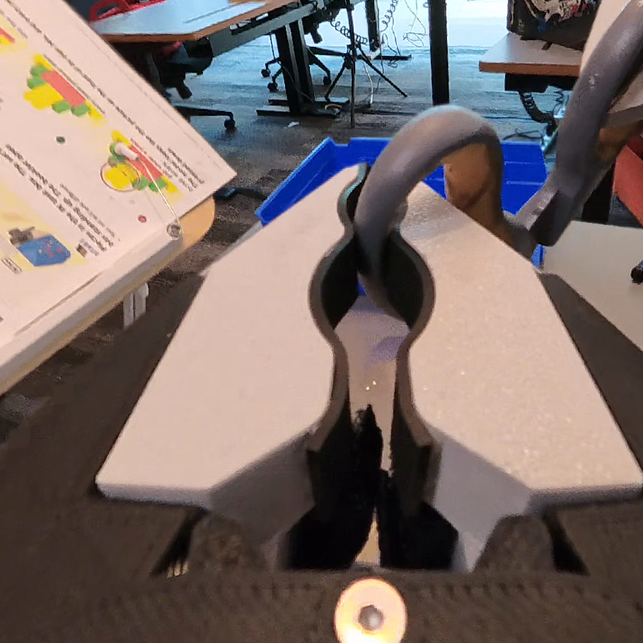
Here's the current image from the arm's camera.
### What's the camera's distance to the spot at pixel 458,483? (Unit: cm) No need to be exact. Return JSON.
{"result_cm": 7}

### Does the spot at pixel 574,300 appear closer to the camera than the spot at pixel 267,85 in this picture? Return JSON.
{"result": true}

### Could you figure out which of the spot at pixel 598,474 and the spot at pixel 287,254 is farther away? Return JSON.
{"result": "spot at pixel 287,254"}

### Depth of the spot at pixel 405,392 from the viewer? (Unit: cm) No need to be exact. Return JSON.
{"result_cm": 8}

